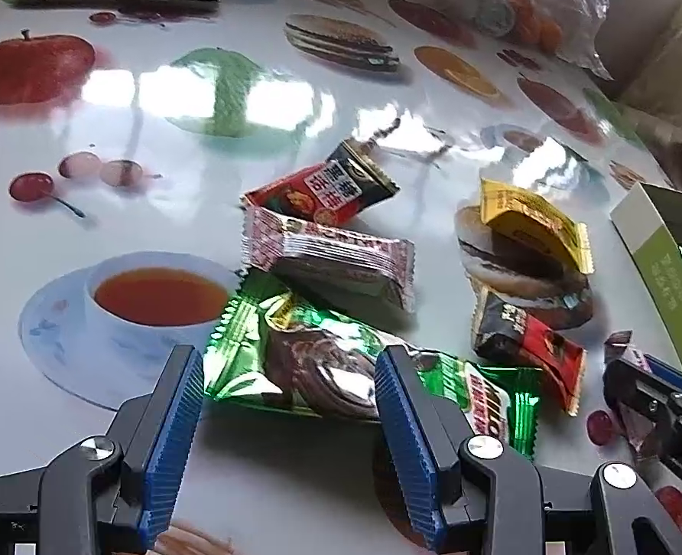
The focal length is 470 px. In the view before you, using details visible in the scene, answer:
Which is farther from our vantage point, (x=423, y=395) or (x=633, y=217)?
(x=633, y=217)

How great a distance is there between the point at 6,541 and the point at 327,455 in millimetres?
108

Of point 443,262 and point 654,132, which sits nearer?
point 443,262

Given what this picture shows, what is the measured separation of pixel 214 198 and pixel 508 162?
20.4 cm

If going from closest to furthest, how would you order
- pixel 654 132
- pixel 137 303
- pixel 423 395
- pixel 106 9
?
pixel 423 395 → pixel 137 303 → pixel 106 9 → pixel 654 132

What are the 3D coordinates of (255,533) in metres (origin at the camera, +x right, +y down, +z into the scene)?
(-0.024, 0.080, 0.130)

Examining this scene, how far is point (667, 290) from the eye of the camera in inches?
10.25

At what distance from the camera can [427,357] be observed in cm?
16.9

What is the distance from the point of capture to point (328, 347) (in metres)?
0.16

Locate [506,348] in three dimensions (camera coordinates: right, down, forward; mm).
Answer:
(69, 30, 187)

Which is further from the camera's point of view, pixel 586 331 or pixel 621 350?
pixel 586 331

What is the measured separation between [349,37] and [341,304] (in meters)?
0.25

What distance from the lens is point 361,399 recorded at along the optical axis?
147 mm

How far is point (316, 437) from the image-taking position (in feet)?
0.51

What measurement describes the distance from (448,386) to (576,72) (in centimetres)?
52.1

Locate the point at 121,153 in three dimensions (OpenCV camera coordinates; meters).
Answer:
(-0.102, -0.057, 0.196)

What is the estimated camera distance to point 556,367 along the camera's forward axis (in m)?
0.19

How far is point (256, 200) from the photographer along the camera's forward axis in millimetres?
200

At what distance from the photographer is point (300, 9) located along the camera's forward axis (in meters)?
0.35

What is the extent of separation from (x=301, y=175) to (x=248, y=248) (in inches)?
1.94

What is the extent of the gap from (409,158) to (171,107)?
13.6 centimetres

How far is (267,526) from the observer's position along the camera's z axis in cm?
13.3

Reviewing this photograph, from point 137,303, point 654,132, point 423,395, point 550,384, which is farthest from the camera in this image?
point 654,132
